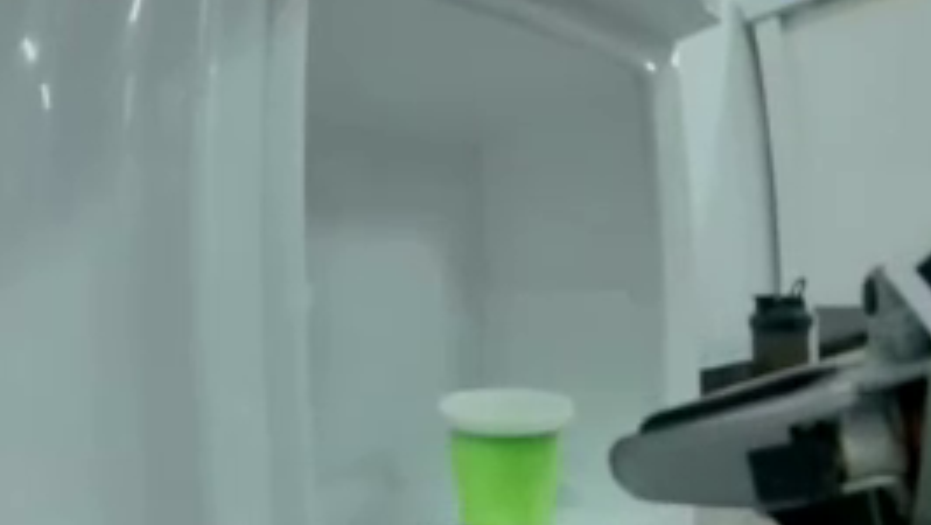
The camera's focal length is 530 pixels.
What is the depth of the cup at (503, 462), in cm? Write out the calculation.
Physical size ≈ 5.6 cm
Opposite edges: (453, 462), (561, 462)
Size in the image = 561 − 453 = 108 px
Depth = focal length × physical size / size in the image = 530 × 5.6 / 108 = 27.5 cm
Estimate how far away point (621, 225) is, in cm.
33.0
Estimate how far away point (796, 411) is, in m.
0.143
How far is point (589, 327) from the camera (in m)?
0.351
